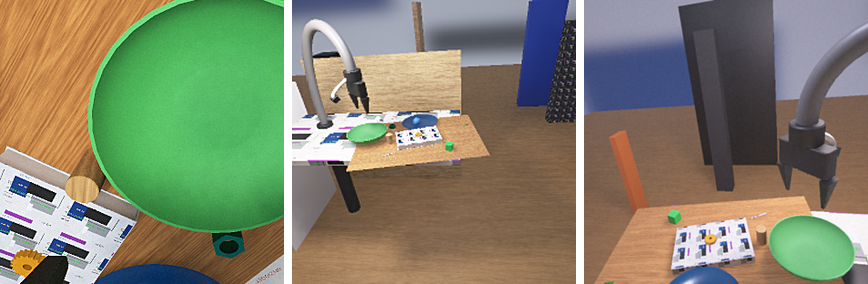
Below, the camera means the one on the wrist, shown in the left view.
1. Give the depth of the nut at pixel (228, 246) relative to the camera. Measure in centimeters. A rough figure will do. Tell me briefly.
Approximately 32 centimetres.
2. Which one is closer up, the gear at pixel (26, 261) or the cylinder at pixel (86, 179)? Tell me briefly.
Should be the cylinder.
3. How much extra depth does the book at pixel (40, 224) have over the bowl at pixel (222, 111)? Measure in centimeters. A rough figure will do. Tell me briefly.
Roughly 7 centimetres farther from the camera.
